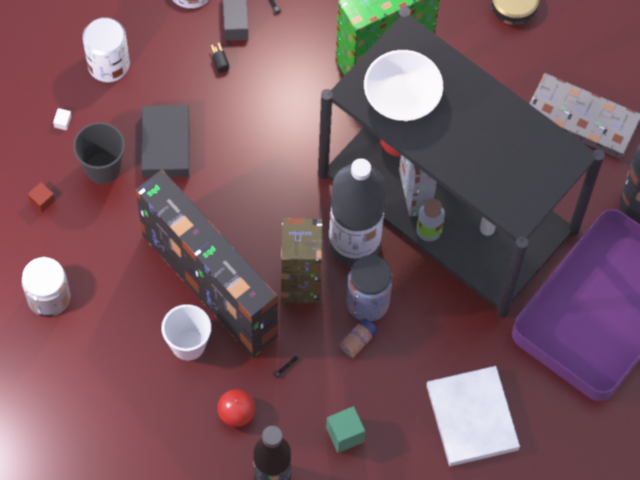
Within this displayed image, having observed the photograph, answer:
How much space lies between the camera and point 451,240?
11.888 ft

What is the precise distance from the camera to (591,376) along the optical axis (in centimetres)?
354.5

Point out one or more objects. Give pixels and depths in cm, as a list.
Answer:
- bottle (356,212): 340.4 cm
- box (472,416): 349.5 cm

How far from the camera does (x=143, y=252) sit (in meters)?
3.621

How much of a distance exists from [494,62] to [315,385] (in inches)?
27.15

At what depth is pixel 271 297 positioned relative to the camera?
11.098 feet

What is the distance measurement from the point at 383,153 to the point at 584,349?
490 millimetres

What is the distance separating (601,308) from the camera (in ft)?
11.789

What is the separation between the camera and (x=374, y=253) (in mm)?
3600

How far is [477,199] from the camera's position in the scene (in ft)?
10.934

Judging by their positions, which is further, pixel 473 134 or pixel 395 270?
pixel 395 270

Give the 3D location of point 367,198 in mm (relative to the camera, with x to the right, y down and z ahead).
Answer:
(76, -67, 3388)

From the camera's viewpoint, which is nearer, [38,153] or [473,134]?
[473,134]

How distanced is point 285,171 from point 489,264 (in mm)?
393

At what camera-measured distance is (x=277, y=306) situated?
3.429 m

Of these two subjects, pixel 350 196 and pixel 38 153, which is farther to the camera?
pixel 38 153

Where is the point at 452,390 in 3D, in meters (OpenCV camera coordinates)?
(0.220, 0.250, 3.512)

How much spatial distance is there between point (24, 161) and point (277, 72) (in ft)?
1.557
